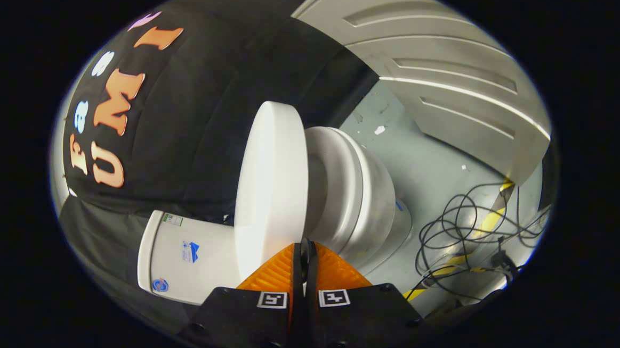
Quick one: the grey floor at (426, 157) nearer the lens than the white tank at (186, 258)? no
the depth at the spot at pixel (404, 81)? It's about 31.1 centimetres away.
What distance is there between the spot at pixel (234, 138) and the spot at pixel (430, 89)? My estimate is 105.7 centimetres.
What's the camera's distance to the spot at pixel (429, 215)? The spot at pixel (429, 215) sits about 51.9 centimetres away.
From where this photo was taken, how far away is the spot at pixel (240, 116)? The spot at pixel (240, 116) sits about 92.8 centimetres away.
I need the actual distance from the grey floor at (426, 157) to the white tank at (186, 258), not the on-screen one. Around 99.5 centimetres, point to point.
